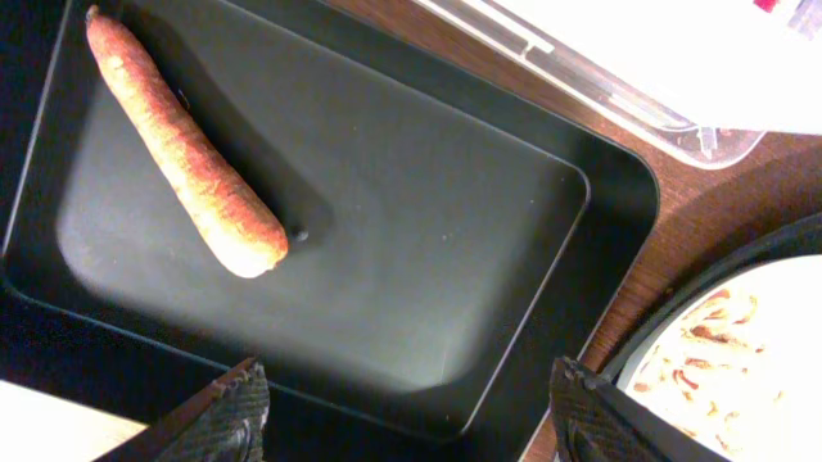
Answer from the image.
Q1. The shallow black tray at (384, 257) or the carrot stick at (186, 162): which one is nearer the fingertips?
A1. The shallow black tray

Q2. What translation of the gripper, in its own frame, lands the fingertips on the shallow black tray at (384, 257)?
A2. Left by 1.4 cm, down by 3.1 cm, forward by 11.2 cm

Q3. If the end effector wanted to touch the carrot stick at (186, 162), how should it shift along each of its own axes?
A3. Left by 9.7 cm, up by 2.1 cm, forward by 10.3 cm

